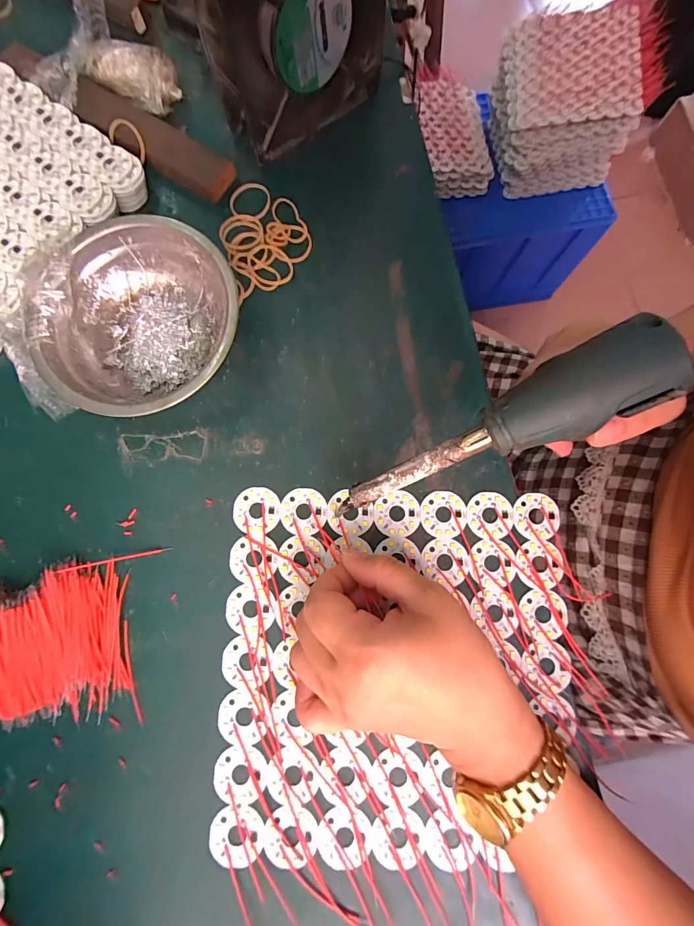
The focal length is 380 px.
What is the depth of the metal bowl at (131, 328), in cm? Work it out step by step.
Opposite edges: (23, 314), (239, 314)
Physical span ≈ 14.2 cm
Apparent span = 239 − 23 = 216 px
Depth = focal length × physical span / apparent span = 380 × 14.2 / 216 = 25.0 cm
